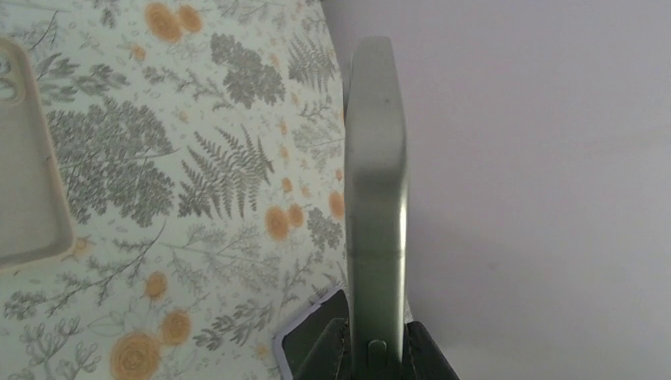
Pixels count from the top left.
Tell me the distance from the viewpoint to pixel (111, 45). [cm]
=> Maybe 37.9 centimetres.
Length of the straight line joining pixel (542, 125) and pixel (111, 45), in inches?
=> My estimate is 24.1 inches.
